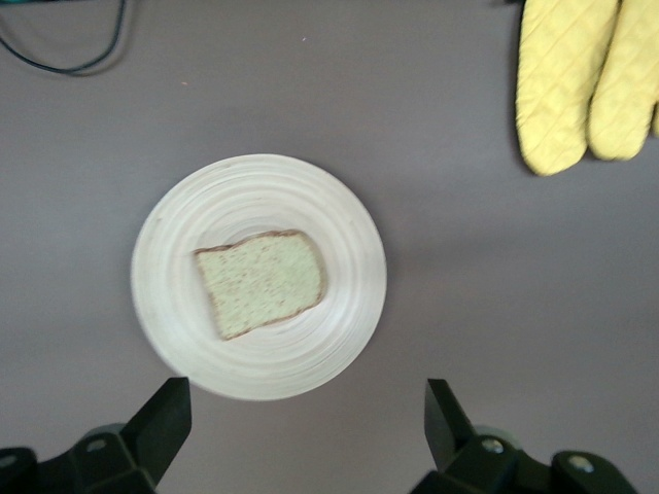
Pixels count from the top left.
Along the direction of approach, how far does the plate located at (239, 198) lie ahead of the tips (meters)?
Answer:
About 0.325 m.
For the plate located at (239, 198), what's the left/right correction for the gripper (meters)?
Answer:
Approximately 0.102 m left.
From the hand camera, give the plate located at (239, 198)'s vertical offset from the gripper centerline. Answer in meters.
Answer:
Estimate: 0.098 m up.
